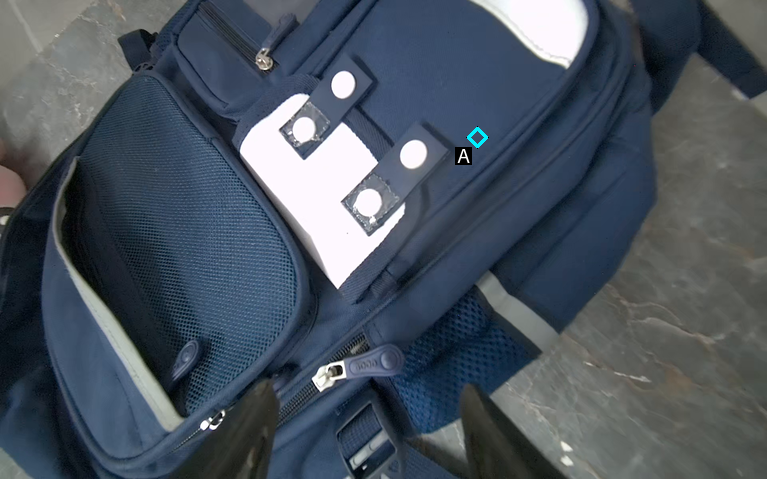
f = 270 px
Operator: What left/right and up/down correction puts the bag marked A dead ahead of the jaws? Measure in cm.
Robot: right: 5.6 centimetres, up: 6.9 centimetres
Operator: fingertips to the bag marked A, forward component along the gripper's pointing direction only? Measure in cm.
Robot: around 7.8 centimetres
